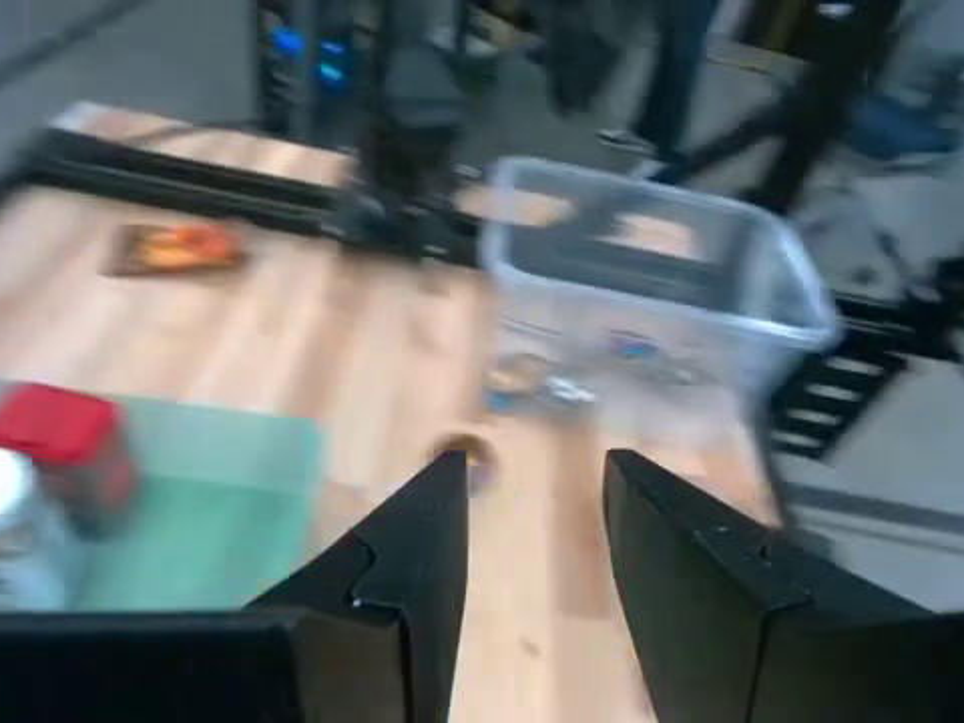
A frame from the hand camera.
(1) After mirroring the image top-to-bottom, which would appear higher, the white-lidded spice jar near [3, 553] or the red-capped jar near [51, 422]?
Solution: the white-lidded spice jar
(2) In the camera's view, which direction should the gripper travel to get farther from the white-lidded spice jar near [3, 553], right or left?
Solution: right
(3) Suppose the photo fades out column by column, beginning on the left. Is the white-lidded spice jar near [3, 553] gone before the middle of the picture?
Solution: yes
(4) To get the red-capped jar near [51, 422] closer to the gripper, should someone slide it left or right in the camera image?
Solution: right
